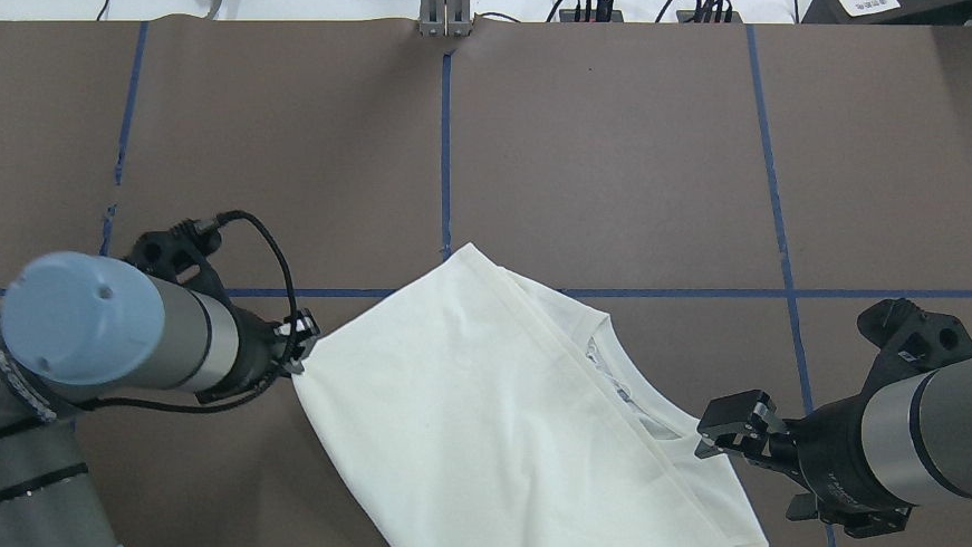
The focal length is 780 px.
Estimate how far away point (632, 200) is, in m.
0.944
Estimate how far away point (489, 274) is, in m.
0.893
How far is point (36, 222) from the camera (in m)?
0.928
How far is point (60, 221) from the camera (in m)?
0.931
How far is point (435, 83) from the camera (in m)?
1.007
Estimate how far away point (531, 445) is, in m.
0.827
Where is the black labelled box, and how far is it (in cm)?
(836, 5), 111.7 cm
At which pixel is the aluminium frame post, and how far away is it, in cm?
(443, 10), 99.5 cm
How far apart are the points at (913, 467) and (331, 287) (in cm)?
63.6
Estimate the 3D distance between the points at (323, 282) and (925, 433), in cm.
64.9
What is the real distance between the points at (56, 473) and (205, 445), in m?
0.340
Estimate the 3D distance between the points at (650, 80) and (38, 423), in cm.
84.4
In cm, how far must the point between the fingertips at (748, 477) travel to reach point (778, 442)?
10.4
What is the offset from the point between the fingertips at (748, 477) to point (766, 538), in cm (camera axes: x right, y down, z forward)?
7.4, 8.0, 15.3
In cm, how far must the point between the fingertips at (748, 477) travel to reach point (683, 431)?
20.3
